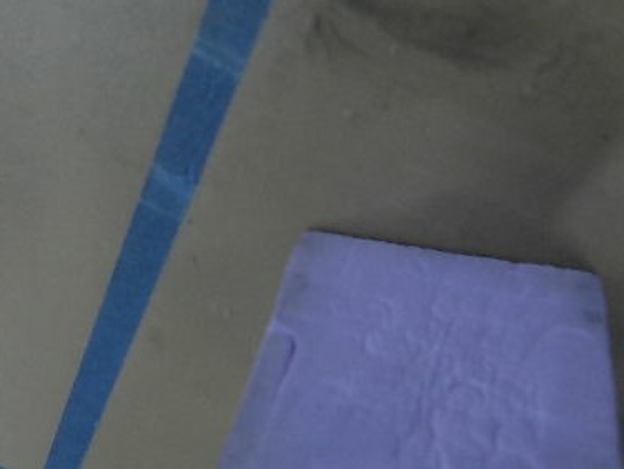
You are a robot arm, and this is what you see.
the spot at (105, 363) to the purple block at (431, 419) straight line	10.6 centimetres
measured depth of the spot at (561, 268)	14.8 centimetres
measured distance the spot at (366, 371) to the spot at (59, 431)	12.7 centimetres
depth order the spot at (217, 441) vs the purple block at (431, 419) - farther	The spot at (217, 441)
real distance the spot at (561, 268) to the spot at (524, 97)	3.7 centimetres
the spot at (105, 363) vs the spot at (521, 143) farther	The spot at (105, 363)
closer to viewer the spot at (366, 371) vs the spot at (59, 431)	The spot at (366, 371)
